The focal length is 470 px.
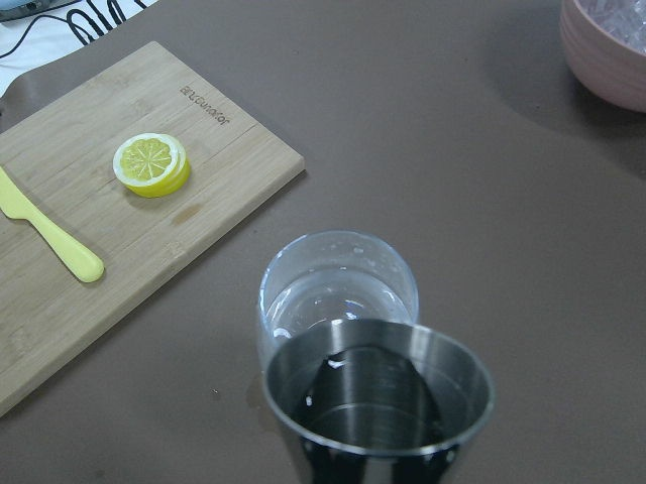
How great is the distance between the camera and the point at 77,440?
0.343 meters

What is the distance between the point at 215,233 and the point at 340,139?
6.23 inches

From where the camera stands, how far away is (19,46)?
0.695 m

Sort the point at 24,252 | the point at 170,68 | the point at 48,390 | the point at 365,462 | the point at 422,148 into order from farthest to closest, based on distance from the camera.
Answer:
the point at 170,68
the point at 422,148
the point at 24,252
the point at 48,390
the point at 365,462

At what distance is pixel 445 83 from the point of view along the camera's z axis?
50.2 centimetres

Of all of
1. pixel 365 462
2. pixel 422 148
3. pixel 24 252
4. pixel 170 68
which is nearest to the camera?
pixel 365 462

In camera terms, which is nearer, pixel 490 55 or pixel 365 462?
pixel 365 462

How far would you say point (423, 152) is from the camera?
1.506 feet

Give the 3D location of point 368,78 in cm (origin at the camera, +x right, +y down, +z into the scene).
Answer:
(4.9, -18.0, 50.8)

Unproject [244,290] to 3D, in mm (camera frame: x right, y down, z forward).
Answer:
(-66, 39, 395)

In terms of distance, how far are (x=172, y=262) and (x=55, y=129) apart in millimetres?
200

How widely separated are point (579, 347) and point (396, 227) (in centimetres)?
17.5

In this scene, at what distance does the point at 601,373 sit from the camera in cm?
35.7

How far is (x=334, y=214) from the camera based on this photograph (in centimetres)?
42.9

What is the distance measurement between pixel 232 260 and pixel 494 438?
0.814 ft

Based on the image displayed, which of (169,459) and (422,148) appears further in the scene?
(422,148)

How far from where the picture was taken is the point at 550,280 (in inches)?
15.50

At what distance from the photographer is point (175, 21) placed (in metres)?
0.557

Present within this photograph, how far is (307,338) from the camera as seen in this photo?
0.645 feet

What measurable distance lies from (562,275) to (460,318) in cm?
9.8

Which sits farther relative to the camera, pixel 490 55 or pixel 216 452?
pixel 490 55

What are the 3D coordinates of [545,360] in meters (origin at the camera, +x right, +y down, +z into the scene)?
(0.172, 0.090, 0.363)

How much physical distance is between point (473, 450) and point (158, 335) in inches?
10.02
